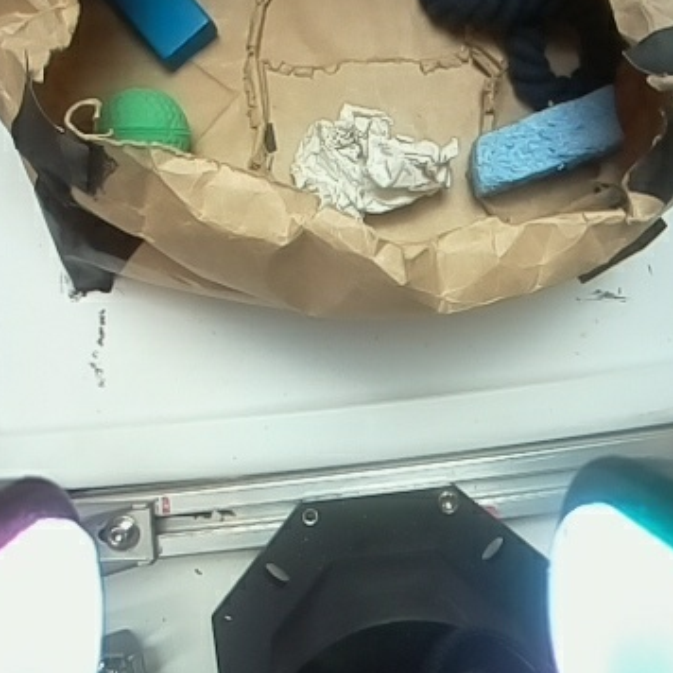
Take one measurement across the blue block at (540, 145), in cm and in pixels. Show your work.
Actual span ≈ 7.0 cm
Edges: (469, 173), (617, 116)
Span in pixels = sqrt((617 - 469)^2 + (173 - 116)^2) = 159 px
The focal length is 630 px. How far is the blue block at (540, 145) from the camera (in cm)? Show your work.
Distance = focal length * actual span / span in pixels = 630 * 7.0 / 159 = 27.7 cm
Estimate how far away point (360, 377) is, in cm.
29.7
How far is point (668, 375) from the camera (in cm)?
29.3
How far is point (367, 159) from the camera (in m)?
0.275
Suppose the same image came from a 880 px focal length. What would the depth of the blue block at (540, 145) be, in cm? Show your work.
Distance = focal length * actual span / span in pixels = 880 * 7.0 / 159 = 38.7 cm
